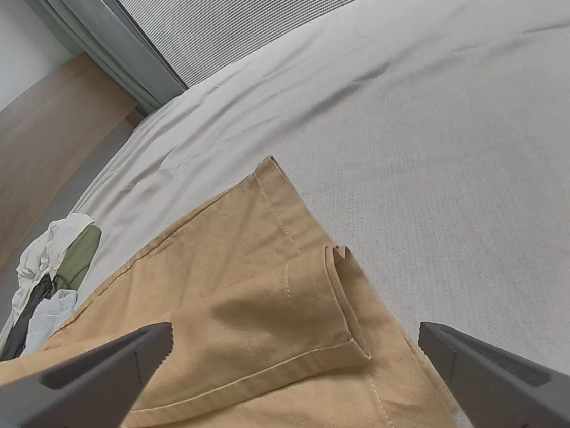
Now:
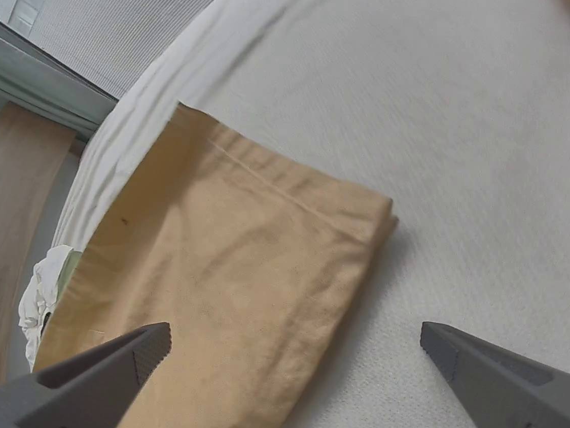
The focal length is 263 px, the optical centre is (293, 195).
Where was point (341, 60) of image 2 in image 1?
[445, 162]
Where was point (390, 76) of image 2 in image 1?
[501, 213]
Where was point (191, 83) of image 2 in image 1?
[265, 108]
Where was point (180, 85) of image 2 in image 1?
[252, 104]
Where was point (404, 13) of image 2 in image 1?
[529, 131]
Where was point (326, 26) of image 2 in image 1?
[434, 108]
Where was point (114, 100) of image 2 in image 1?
[184, 87]
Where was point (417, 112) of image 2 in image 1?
[522, 280]
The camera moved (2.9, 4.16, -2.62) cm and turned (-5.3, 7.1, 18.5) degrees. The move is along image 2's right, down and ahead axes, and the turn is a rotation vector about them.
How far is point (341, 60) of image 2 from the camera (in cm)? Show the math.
Match in image 1: (445, 162)
Lens distortion: too large to triangulate
Depth by eye ≈ 19.1 cm
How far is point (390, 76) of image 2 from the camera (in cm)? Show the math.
Match in image 1: (501, 213)
Lens distortion: too large to triangulate
Depth by eye ≈ 15.5 cm
